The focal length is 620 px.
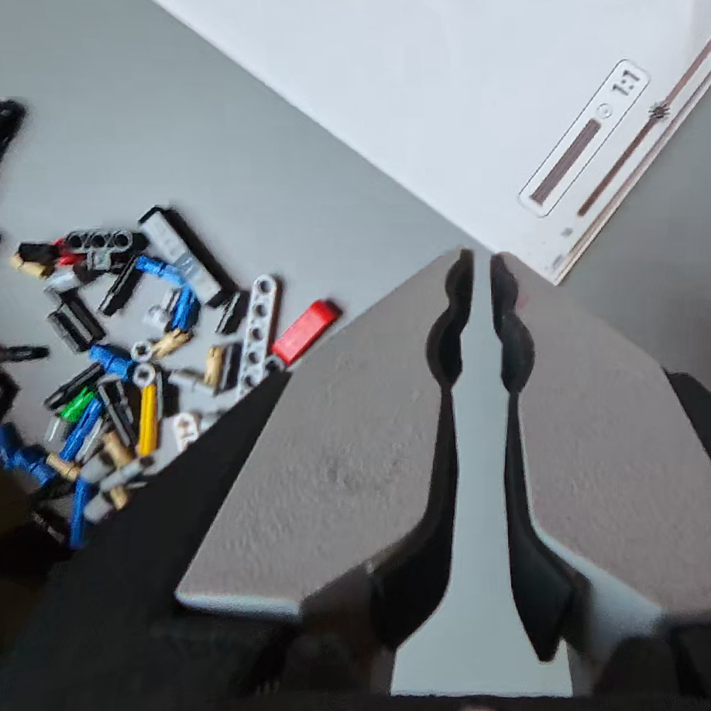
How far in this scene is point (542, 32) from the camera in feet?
0.602

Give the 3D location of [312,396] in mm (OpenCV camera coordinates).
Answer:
(-5, 6, 95)

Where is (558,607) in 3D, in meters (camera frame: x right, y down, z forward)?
(0.024, 0.029, 0.070)

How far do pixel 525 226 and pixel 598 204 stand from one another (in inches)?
0.95

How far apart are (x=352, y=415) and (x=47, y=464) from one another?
0.603ft

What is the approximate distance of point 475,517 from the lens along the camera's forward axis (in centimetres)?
20.8

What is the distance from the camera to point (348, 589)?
0.069m

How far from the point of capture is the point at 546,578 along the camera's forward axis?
69 millimetres

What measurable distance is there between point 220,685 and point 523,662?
17.5cm

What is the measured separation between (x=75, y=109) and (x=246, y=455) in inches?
7.59

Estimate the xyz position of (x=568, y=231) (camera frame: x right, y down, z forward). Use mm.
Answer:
(68, -40, 187)

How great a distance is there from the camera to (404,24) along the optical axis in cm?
19.7

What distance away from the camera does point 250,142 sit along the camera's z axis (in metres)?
0.217

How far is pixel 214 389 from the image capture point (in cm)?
22.3

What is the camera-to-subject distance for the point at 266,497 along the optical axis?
0.081m

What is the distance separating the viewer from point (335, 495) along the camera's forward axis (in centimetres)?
7.9
